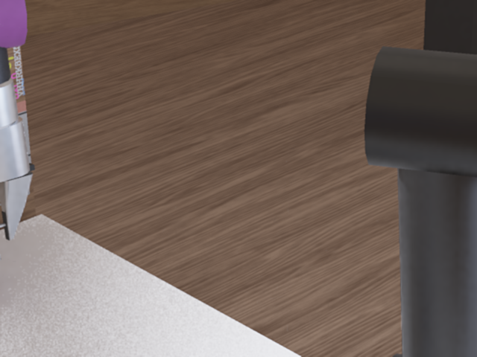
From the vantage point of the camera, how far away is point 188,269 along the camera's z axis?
3.145m

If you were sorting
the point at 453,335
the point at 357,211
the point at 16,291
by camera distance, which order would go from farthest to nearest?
the point at 357,211
the point at 16,291
the point at 453,335

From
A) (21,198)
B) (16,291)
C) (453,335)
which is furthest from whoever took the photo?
(16,291)

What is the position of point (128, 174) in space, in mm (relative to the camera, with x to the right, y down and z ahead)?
(-293, -11, 3619)

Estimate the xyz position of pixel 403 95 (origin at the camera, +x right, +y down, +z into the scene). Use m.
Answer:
(0.120, -0.061, 0.992)

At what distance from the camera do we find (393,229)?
3.307m

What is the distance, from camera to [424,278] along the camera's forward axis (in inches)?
43.13

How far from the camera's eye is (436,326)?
3.691 feet

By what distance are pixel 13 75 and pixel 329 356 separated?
47.18 inches

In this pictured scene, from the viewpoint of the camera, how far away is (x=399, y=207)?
42.49 inches

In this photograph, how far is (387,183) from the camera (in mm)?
3541

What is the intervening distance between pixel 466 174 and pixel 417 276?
0.409 feet

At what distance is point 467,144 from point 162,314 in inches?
29.10

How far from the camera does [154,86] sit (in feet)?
13.748

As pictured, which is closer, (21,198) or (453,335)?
(453,335)

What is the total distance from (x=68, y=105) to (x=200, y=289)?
1.189 m

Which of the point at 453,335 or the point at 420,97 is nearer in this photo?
the point at 420,97

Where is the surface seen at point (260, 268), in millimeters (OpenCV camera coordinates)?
(51, 208, 3145)

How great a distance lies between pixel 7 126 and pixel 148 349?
1.361 feet

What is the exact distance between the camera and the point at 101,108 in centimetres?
404.0

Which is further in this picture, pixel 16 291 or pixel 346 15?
pixel 346 15

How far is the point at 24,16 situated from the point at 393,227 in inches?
85.63

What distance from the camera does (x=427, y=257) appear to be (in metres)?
1.079
